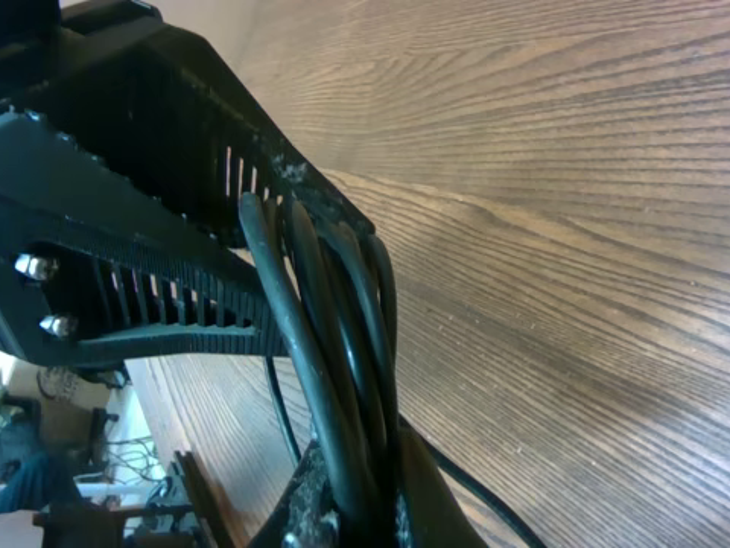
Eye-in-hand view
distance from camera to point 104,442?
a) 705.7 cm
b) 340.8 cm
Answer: b) 340.8 cm
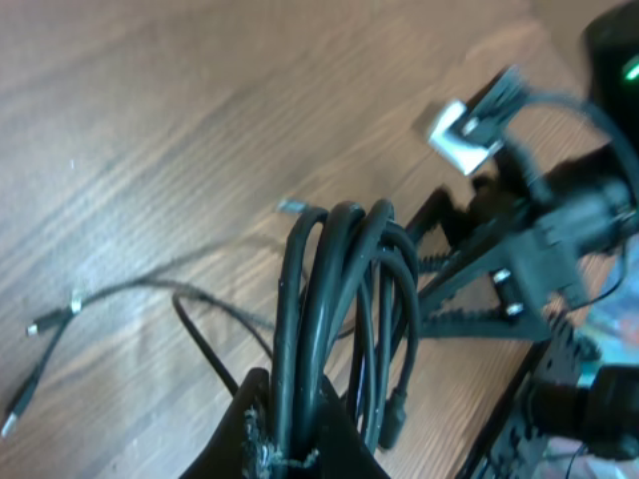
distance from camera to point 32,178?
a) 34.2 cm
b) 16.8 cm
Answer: a) 34.2 cm
